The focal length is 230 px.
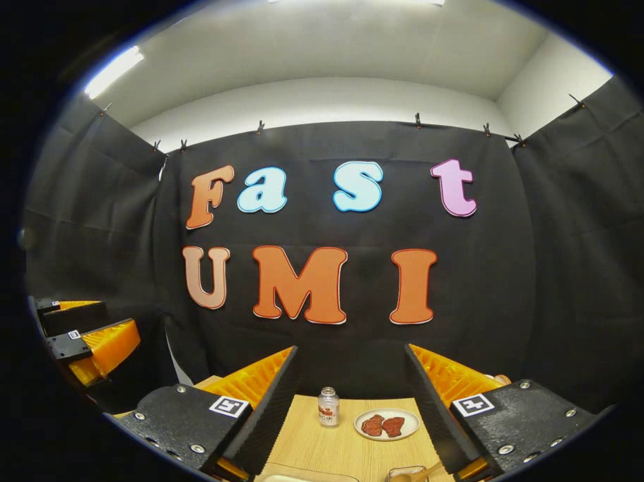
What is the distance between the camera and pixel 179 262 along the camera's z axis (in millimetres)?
850

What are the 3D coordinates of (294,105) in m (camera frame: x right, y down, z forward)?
(-0.219, -1.031, 1.267)

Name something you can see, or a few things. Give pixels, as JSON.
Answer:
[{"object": "small clear bottle", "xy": [328, 407]}, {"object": "round white plate", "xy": [387, 425]}, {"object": "small clear container", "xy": [405, 479]}]

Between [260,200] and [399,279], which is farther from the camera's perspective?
[260,200]

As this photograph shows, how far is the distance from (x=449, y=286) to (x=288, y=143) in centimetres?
94.1

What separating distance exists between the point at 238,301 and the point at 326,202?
0.552 meters

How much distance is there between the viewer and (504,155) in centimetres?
76.2

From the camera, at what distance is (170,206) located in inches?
33.08

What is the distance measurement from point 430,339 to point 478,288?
0.280 m

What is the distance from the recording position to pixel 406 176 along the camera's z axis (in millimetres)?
809

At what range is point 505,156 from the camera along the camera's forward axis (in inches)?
29.96

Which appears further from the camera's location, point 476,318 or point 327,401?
point 476,318

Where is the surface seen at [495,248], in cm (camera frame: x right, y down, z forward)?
(66.4, 3.0, 68.6)

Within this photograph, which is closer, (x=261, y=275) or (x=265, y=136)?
(x=261, y=275)

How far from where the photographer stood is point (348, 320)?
741 mm

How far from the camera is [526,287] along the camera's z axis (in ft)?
2.032

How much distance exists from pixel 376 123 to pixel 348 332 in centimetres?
101.5

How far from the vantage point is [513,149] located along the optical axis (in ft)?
2.599
